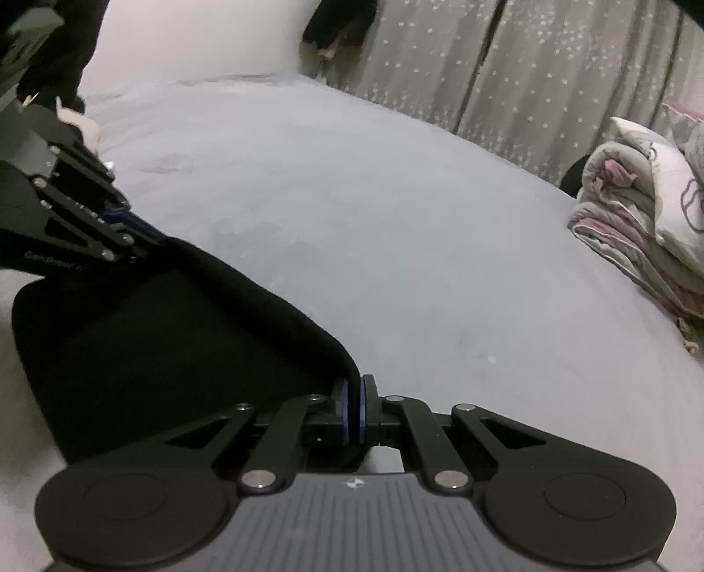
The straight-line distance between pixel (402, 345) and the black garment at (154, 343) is 6 in.
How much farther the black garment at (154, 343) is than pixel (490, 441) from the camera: 3 in.
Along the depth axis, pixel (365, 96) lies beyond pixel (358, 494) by 86 in.
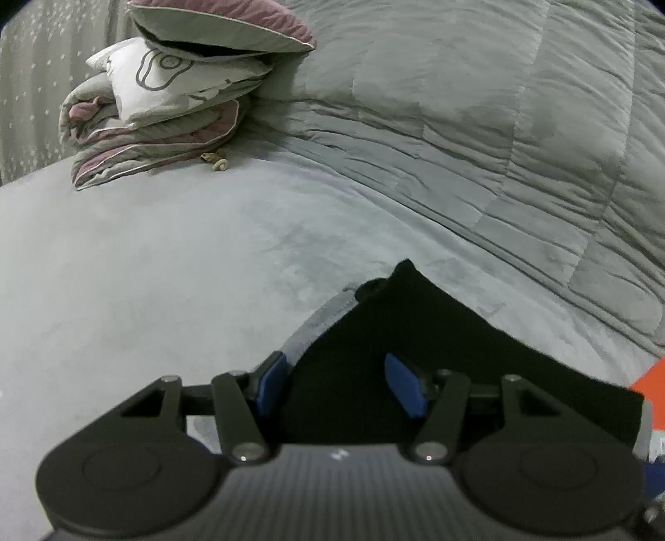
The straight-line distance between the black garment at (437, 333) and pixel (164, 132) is 30 in.
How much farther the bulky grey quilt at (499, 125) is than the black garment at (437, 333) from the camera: 6 in.
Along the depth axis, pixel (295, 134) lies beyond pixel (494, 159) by 10 in.
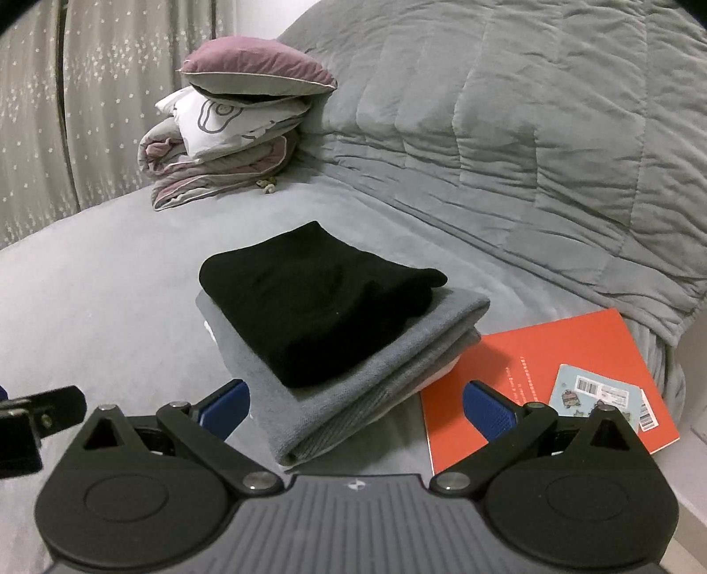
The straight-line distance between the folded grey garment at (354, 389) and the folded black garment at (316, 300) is 3 in.
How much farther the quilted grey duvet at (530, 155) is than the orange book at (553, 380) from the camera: 4 in.
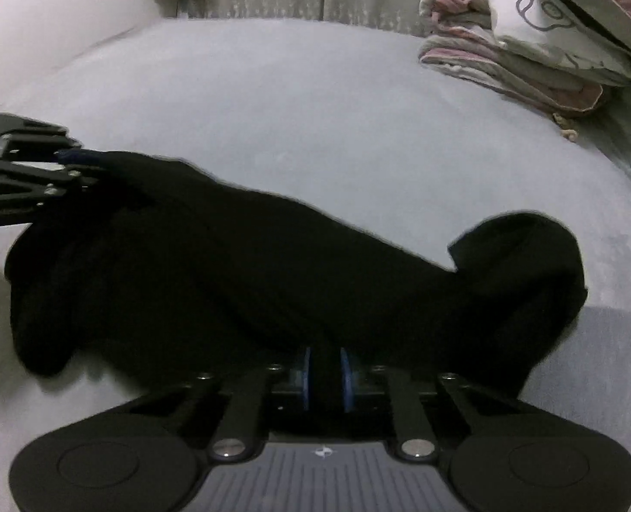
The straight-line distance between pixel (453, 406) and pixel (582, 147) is 26 in.
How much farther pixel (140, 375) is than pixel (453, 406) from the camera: 3 in.
